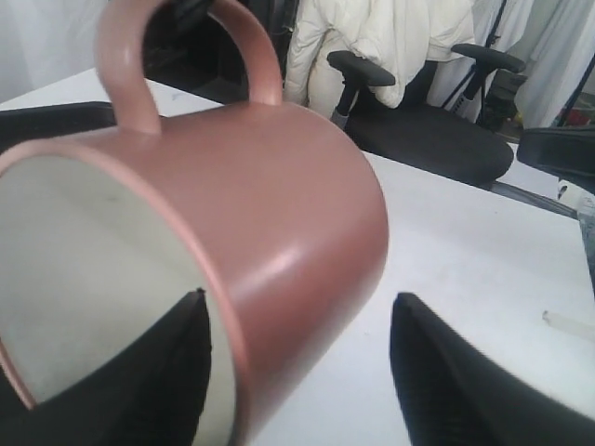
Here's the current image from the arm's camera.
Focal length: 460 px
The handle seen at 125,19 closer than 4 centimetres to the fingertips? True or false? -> false
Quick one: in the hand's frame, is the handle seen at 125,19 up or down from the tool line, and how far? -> up by 7.4 centimetres
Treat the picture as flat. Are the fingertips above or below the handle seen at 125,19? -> below
